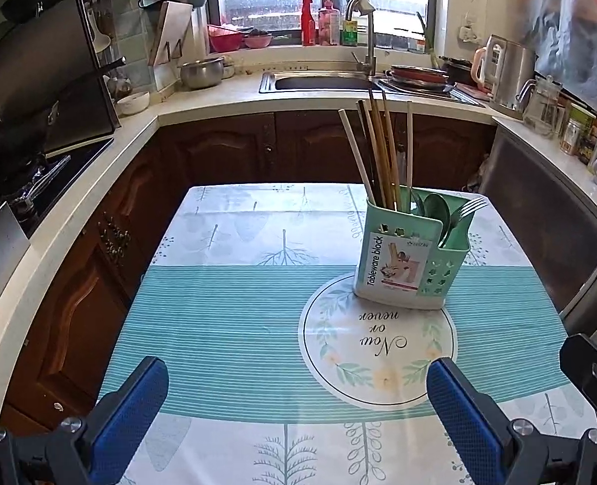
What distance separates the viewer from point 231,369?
335 mm

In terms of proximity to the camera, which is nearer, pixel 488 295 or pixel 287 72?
pixel 488 295

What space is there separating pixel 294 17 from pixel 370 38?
16.24 inches

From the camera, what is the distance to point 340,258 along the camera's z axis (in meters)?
0.476

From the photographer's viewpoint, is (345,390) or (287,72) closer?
(345,390)

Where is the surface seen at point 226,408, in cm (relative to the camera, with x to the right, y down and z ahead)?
(-7.9, 18.1, 29.7)

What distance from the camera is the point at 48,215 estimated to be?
0.444 meters

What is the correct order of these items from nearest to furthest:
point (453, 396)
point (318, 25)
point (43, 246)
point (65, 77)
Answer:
point (453, 396)
point (43, 246)
point (65, 77)
point (318, 25)

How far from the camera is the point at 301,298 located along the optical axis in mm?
416

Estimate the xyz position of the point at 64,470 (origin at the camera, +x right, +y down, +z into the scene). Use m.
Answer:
(-0.056, 0.052, 0.041)

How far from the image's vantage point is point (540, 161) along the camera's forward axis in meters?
0.658

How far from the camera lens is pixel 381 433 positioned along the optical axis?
27.3 centimetres

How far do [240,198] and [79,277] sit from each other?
355 millimetres

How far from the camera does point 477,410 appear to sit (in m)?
0.071

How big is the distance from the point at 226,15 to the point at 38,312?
1527 millimetres

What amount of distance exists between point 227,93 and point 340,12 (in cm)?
73.4

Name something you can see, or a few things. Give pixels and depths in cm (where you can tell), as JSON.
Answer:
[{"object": "fork", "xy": [471, 208], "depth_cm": 33.5}, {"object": "sink", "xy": [321, 79], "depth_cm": 111.7}, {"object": "table", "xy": [245, 314], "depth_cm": 39.8}, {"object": "wok", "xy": [0, 154]}]

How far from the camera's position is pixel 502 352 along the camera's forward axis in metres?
0.334
